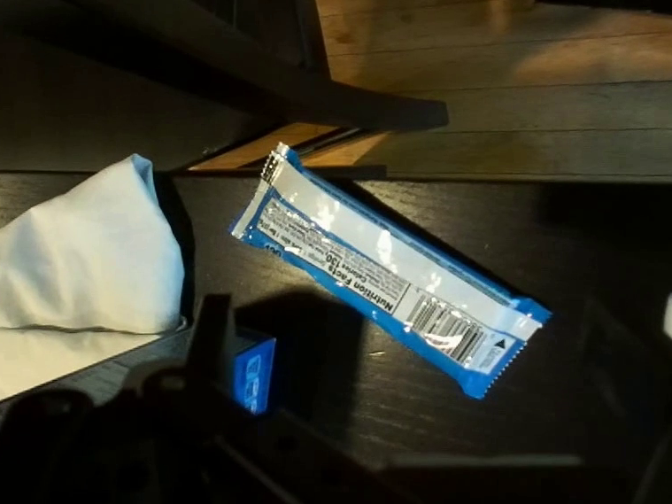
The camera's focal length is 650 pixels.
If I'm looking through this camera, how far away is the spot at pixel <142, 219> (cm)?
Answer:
33.0 cm
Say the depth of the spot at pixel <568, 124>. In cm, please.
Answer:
98.0 cm
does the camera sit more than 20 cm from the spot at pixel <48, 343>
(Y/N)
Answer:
Y
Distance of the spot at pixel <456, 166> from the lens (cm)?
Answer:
104.8 cm
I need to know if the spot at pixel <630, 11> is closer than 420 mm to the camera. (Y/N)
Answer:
N
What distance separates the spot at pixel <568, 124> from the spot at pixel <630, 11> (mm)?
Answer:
171 mm
